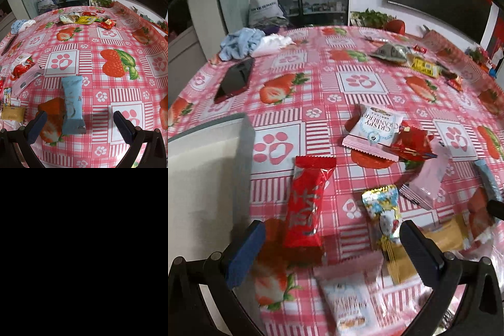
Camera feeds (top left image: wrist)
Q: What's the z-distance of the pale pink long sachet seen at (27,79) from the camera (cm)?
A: Approx. 13.8 centimeters.
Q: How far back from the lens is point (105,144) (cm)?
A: Approx. 9.8 centimeters.
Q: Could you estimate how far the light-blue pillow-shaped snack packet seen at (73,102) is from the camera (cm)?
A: Approx. 11.5 centimeters.
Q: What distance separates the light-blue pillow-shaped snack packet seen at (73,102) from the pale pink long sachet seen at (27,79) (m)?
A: Approx. 0.113 meters.
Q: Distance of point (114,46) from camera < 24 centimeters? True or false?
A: True.
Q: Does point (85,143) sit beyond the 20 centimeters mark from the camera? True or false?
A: False.
